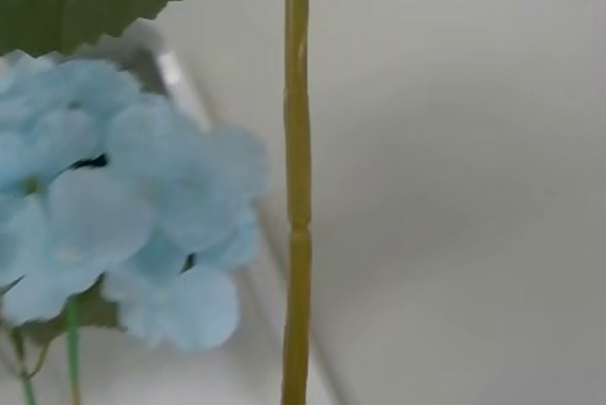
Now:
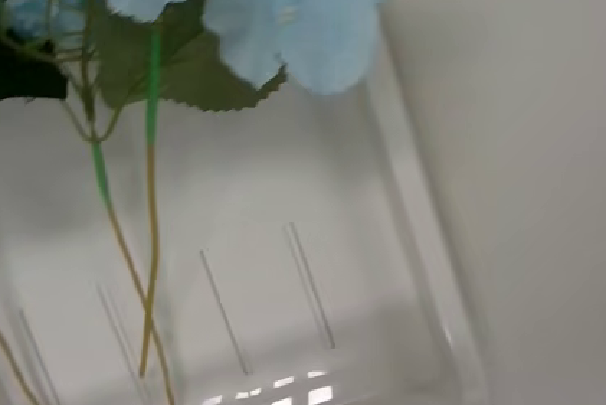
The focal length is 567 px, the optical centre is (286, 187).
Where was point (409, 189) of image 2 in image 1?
[304, 383]
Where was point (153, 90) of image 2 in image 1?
[77, 329]
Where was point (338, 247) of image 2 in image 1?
out of view
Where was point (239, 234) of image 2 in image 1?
out of view
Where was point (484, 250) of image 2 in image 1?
out of view
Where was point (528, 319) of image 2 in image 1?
out of view
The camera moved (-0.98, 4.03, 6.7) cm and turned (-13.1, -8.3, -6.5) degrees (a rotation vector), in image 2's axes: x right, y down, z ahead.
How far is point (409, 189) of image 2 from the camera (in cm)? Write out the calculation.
Match in image 1: (304, 383)
Lens distortion: small
Without the rotation = (304, 383) rotated by (13.1, 8.3, 6.5) degrees = (370, 253)
Shift in y = 253 - 189 = 64 px
Pixels from centre = 253 - 187 = 66 px
Depth = (focal length * move down - pixels from centre * move ahead) / shift = (567 * 4.03 - 66 * 6.7) / 64 = (2285.01 - 442.2) / 64 = 1842.81 / 64 = 28.8 cm
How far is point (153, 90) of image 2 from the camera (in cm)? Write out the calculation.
Match in image 1: (77, 329)
Lens distortion: small
Without the rotation = (77, 329) rotated by (13.1, 8.3, 6.5) degrees = (164, 175)
Shift in y = 175 - 90 = 85 px
Pixels from centre = 175 - 187 = -12 px
Depth = (focal length * move down - pixels from centre * move ahead) / shift = (567 * 4.03 - (-12) * 6.7) / 85 = (2285.01 - (-80.4)) / 85 = 2365.41 / 85 = 27.8 cm
